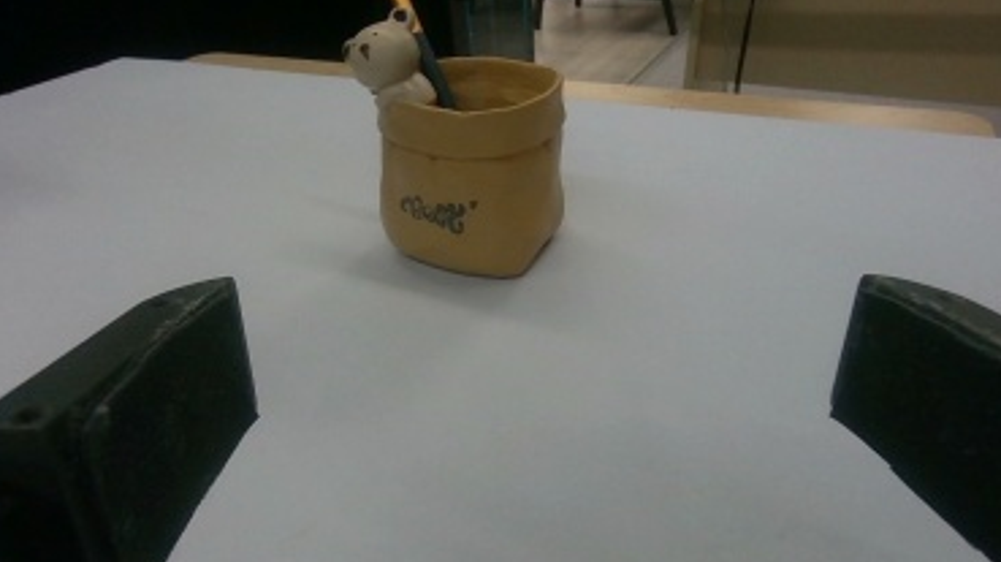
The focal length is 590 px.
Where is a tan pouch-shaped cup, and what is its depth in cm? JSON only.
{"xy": [473, 172], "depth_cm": 23.3}
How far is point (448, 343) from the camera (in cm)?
23.3
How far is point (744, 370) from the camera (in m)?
0.208
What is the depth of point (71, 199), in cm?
36.6
